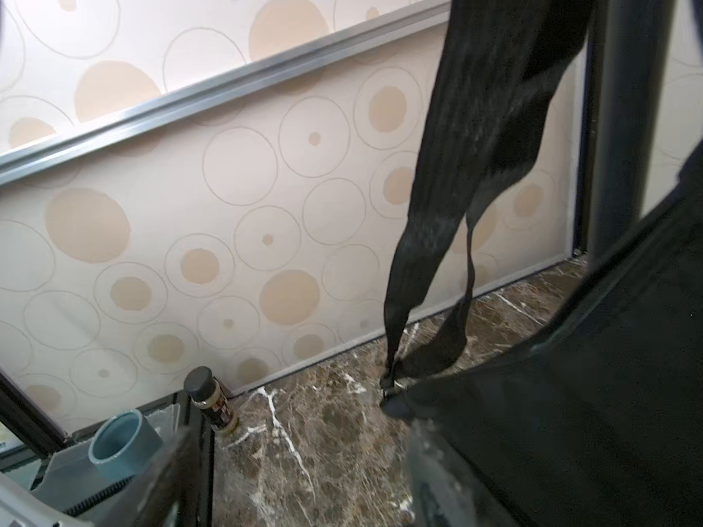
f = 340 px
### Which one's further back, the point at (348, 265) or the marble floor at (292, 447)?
The point at (348, 265) is further.

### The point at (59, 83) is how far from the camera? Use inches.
Looks like 13.5 inches.

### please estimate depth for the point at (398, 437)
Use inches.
Maybe 18.1 inches.

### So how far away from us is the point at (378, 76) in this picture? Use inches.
18.3 inches.

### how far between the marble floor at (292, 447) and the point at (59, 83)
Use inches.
About 20.3 inches, straight-line.

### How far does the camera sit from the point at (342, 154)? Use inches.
Approximately 19.6 inches.

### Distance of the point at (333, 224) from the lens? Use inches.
Approximately 21.3 inches.

